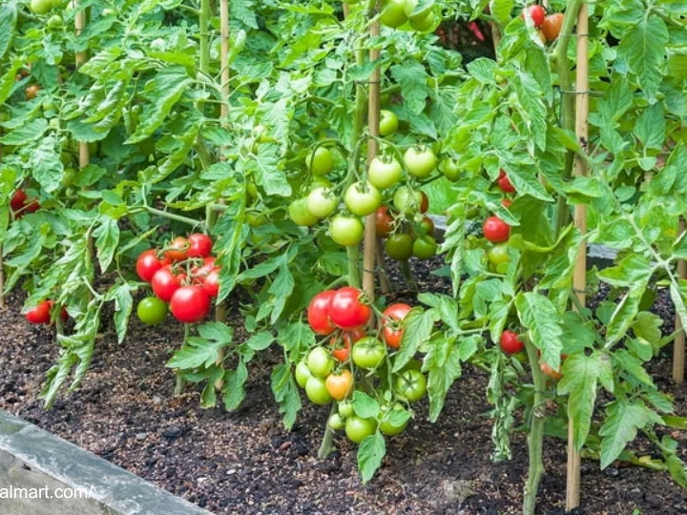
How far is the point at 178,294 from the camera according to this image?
2.50 meters

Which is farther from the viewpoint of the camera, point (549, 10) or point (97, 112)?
point (97, 112)

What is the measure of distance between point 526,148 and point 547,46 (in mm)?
410

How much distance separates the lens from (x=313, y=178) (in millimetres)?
2316

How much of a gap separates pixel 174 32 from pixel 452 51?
0.74 meters

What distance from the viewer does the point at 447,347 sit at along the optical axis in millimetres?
1960

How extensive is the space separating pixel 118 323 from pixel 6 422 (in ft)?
1.39

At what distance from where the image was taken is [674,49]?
76.8 inches

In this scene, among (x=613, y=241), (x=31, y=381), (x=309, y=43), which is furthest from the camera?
(x=31, y=381)

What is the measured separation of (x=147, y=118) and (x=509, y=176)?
1026 mm

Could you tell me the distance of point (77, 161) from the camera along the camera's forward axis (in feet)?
10.7

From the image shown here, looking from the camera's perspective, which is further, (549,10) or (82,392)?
(82,392)

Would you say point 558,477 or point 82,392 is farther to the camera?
point 82,392

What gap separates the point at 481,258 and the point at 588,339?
0.25m

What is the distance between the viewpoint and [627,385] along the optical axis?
2073 millimetres

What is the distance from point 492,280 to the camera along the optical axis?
1.99 meters

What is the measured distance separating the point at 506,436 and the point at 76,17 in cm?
183

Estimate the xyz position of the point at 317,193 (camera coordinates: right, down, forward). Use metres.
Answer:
(-0.05, -0.13, 2.18)

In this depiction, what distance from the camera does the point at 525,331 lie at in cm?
205

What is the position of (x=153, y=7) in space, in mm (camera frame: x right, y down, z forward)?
(-479, -631, 2695)

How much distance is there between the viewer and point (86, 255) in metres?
2.61

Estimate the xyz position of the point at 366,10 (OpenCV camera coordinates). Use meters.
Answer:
(0.05, -0.48, 2.10)

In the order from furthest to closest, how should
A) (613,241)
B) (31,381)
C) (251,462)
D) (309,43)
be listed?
(31,381) → (251,462) → (309,43) → (613,241)
